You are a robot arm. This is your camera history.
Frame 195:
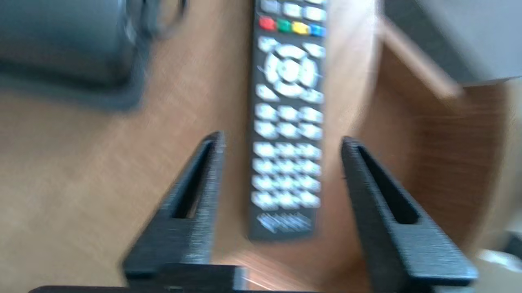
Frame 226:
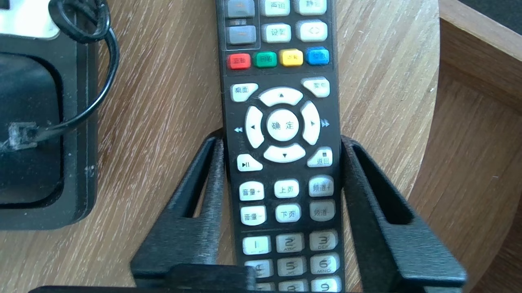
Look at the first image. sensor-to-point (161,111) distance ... 18.4 centimetres
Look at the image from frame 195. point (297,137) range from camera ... 18.4 centimetres
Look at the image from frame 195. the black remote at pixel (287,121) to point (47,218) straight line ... 17.1 centimetres
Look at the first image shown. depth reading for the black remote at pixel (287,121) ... 18.1 centimetres
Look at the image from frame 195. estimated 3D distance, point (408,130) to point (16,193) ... 39.6 centimetres
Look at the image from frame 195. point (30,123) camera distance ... 16.4 centimetres
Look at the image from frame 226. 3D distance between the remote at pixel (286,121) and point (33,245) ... 14.9 centimetres
